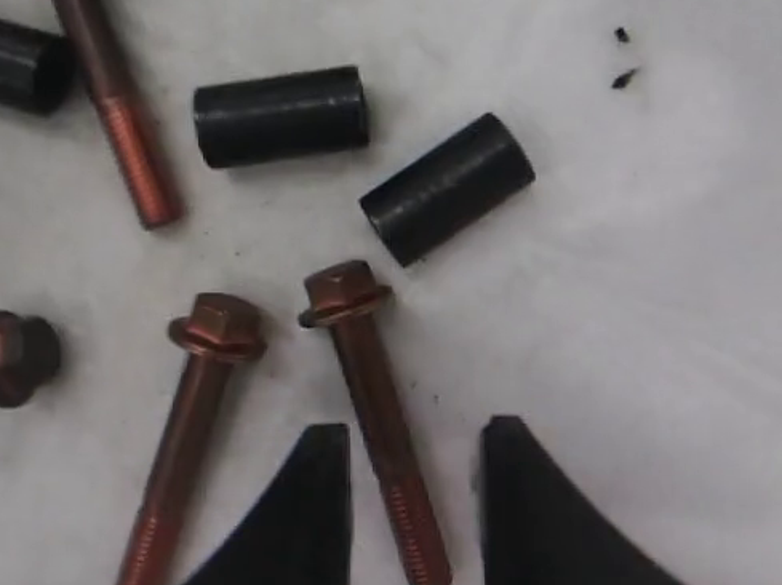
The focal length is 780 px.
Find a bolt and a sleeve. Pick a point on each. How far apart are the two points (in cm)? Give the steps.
Bolt: at (363, 366), depth: about 15.6 cm
Sleeve: at (445, 187), depth: about 14.9 cm
Gap across the image: about 3.9 cm
Depth gap = 15.6 - 14.9 = 0.7 cm
Distance = sqrt(gap across the image^2 + depth gap^2) = sqrt(3.9^2 + 0.7^2) = 4.0 cm
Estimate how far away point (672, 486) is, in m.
0.167
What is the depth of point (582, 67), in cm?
16.2
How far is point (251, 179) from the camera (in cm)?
16.4
